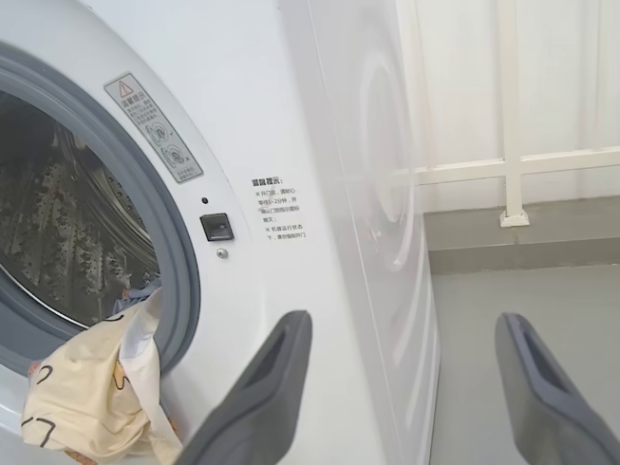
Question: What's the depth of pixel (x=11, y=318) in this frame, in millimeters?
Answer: 565 mm, roughly.

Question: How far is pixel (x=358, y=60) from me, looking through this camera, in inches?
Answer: Roughly 17.4 in from the viewpoint.

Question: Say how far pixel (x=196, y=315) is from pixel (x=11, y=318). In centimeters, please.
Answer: I'd say 26.7 cm.

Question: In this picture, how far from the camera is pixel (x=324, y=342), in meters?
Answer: 0.373 m.

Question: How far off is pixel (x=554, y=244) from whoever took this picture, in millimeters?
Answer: About 1064 mm from the camera.

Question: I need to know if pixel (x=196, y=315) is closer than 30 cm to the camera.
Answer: no

